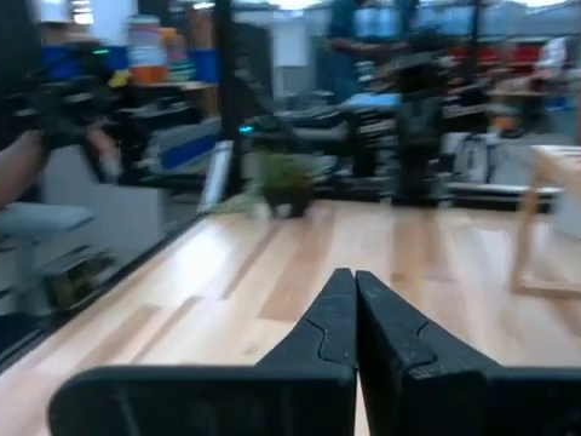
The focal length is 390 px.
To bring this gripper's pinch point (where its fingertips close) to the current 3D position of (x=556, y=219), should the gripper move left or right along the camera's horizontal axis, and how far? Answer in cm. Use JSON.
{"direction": "right", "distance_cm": 42.2}

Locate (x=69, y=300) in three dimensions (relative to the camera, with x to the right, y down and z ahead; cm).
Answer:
(-23.0, 8.7, 42.8)

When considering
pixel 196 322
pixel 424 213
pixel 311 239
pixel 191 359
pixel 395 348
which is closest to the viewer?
pixel 395 348

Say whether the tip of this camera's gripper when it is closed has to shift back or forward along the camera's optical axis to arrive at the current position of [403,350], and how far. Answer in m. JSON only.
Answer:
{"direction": "back", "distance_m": 0.045}

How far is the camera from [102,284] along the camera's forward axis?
0.497m

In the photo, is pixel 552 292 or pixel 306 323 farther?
pixel 552 292

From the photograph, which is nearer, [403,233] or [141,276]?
[141,276]

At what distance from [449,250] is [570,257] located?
16.8 cm

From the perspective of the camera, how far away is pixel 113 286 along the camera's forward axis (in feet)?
1.645

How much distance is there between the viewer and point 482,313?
416 mm

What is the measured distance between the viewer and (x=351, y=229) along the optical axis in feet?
2.158

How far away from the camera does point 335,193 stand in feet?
2.657

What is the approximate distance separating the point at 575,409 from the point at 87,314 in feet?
1.600

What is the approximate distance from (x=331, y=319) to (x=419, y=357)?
1.9 centimetres

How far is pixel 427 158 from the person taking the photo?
2.375ft

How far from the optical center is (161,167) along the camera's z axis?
3.281ft

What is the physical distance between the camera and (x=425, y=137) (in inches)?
27.73

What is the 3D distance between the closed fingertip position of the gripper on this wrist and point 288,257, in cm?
46.0

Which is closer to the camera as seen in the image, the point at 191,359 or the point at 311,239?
the point at 191,359

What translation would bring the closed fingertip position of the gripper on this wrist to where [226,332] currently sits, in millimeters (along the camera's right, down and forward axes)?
(-83, 97, 298)

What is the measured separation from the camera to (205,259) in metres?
0.565

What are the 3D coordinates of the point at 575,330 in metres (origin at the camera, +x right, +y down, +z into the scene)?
(0.296, 0.116, 0.383)

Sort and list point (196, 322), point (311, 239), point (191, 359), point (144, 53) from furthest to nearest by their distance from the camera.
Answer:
point (144, 53)
point (311, 239)
point (196, 322)
point (191, 359)

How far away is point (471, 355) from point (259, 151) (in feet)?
2.161

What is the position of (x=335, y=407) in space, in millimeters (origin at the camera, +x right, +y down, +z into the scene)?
(4, 17, 35)

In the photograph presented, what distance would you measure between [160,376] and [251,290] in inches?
17.96

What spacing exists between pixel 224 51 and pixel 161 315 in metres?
0.541
